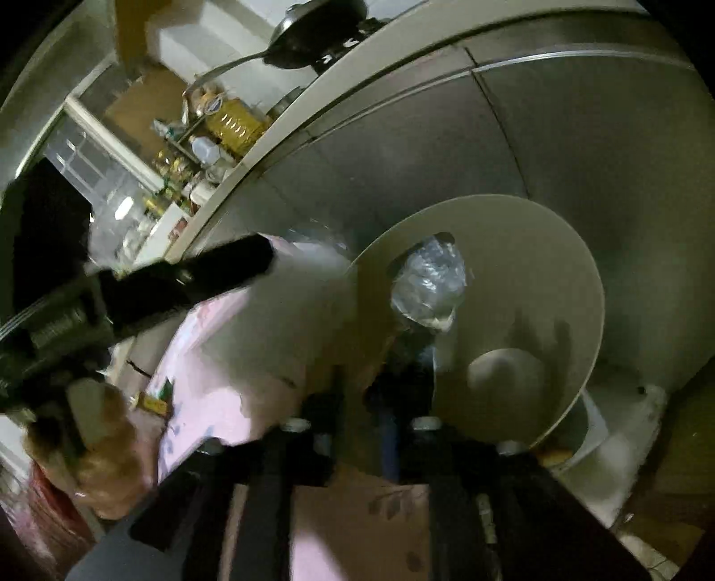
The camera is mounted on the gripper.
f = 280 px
<question>Depth reading at point (447, 166)?
(a) 0.58 m
(b) 0.22 m
(c) 0.35 m
(d) 0.13 m</question>
<answer>c</answer>
<question>Distance between point (448, 159) and point (174, 492) please
(a) 0.63 m
(b) 0.43 m</question>
<answer>b</answer>
<question>Tell me how far into the scene point (476, 117) sits, measured from the camera.
(a) 0.25 m
(b) 0.13 m
(c) 0.89 m
(d) 0.47 m</question>
<answer>a</answer>
<question>Point (437, 474) is how far from the camera?
(a) 0.29 m
(b) 0.03 m
(c) 0.06 m
(d) 0.13 m</question>
<answer>c</answer>
<question>How much distance separates the camera from point (235, 86)?
(a) 7.18 m
(b) 1.73 m
(c) 3.53 m
(d) 0.85 m</question>
<answer>d</answer>
<question>Camera-to-point (154, 231) range?
(a) 0.69 m
(b) 0.45 m
(c) 1.04 m</question>
<answer>c</answer>
<question>How much is the distance from point (476, 117) to point (154, 231)?
(a) 0.60 m
(b) 0.92 m
(c) 1.40 m
(d) 2.12 m</question>
<answer>c</answer>
